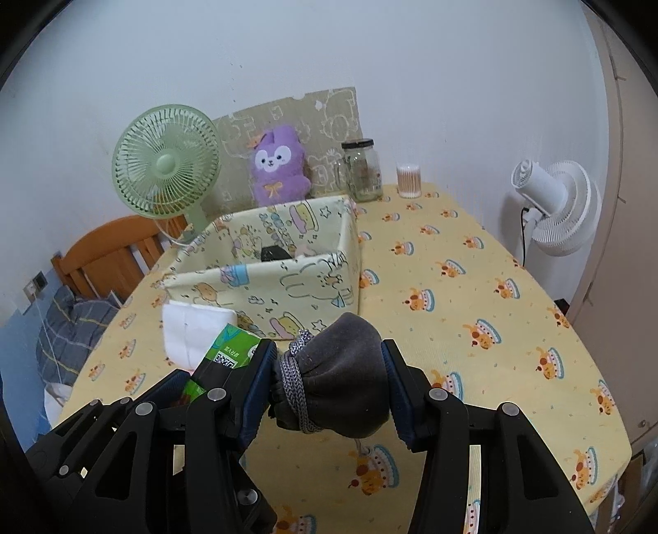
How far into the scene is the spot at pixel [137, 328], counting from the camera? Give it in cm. about 32.9 cm
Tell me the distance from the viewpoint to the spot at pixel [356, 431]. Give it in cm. about 9.0 cm
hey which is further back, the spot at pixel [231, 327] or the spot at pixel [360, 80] the spot at pixel [360, 80]
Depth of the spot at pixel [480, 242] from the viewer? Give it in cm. about 34.6 cm
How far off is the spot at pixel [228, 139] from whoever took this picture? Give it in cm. about 56.4 cm
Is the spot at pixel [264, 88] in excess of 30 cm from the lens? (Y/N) Y
